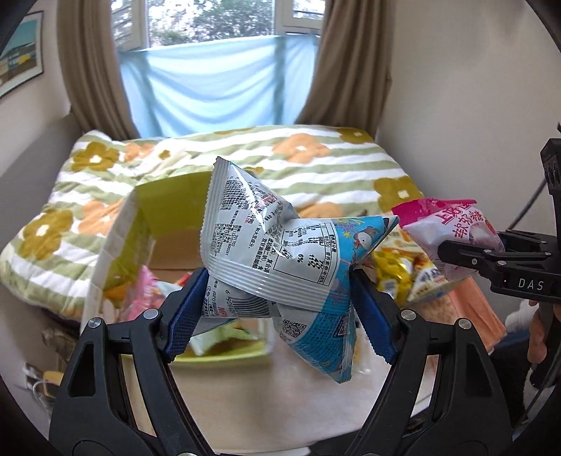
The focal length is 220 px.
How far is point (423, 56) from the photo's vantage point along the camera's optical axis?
713 millimetres

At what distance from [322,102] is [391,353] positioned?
1.43 metres

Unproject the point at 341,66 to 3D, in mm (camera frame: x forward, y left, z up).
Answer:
(1070, -375, 906)

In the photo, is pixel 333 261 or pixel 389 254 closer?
pixel 333 261

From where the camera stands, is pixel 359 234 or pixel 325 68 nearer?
pixel 359 234

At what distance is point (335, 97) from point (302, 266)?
1448mm

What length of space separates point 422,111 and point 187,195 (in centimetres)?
116.0

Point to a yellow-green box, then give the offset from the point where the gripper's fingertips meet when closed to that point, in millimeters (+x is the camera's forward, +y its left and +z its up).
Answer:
(119, 253), offset (148, 263, -30)

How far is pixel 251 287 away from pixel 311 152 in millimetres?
1019

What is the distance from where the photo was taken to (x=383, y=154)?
1.04 m

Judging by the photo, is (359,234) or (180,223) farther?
(180,223)

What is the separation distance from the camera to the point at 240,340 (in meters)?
0.26

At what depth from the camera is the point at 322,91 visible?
3.833 feet

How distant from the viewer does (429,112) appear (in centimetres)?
82.2

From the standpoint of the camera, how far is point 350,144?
3.656 feet

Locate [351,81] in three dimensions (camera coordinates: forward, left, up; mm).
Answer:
(1137, -454, 842)

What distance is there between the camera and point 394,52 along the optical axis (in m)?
0.91

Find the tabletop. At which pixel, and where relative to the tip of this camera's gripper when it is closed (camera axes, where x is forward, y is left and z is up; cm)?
[281,396], offset (9.3, -0.1, -22.4)

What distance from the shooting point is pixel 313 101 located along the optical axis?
3.956 ft
